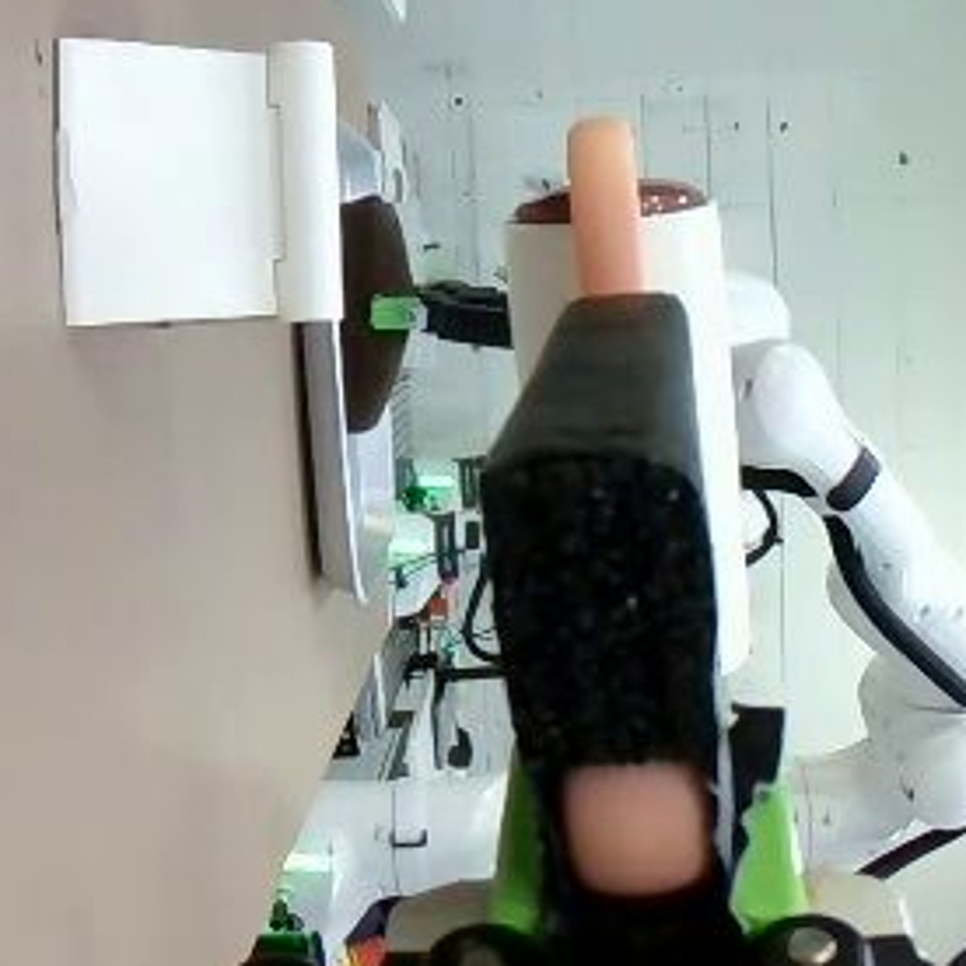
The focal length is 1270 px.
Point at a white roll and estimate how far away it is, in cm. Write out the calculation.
Position in the image: (306, 96)
Edges: (299, 42), (312, 319)
Size in the image = √((312 − 299)² + (319 − 42)²) = 277 px
Physical size ≈ 10.6 cm
Depth = focal length × physical size ÷ size in the image = 1270 × 10.6 ÷ 277 = 48.6 cm
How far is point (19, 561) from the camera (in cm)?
37.4
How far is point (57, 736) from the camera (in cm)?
39.5
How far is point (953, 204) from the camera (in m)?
4.143
